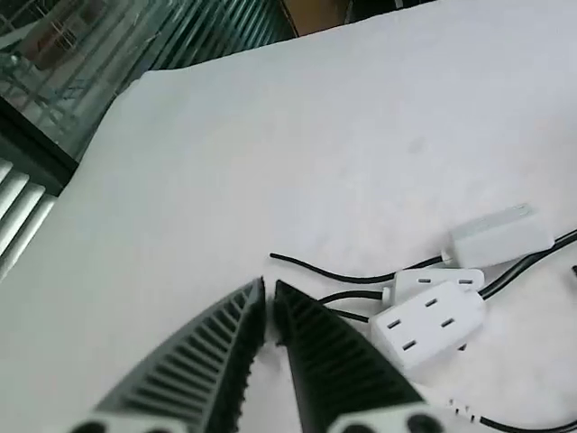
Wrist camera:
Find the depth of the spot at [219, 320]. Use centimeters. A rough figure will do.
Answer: 11
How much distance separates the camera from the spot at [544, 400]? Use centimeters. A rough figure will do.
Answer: 19
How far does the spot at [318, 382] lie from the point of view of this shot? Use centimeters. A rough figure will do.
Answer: 9
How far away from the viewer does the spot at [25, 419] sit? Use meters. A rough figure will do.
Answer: 0.32
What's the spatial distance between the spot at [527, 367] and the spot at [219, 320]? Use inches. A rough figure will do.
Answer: 7
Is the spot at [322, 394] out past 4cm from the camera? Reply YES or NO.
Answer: YES.
